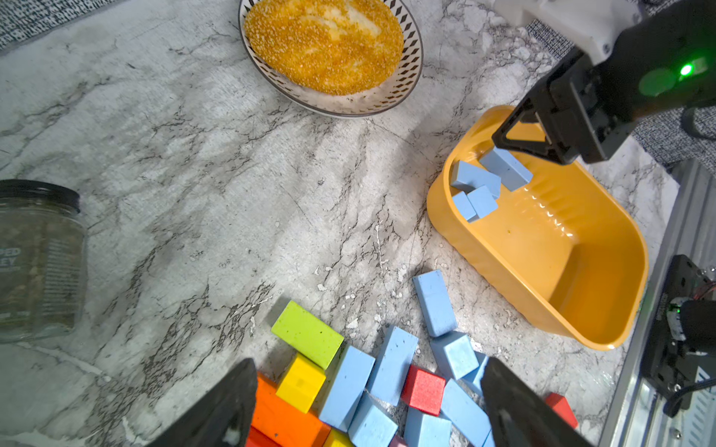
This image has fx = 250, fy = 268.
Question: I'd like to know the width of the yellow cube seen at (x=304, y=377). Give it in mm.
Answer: Roughly 30 mm

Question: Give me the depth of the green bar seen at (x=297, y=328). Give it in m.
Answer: Roughly 0.218 m

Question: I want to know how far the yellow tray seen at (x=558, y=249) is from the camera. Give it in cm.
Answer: Roughly 32.3 cm

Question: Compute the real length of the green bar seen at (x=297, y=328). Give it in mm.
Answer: Roughly 58 mm

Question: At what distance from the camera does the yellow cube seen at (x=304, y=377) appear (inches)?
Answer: Roughly 7.9 in

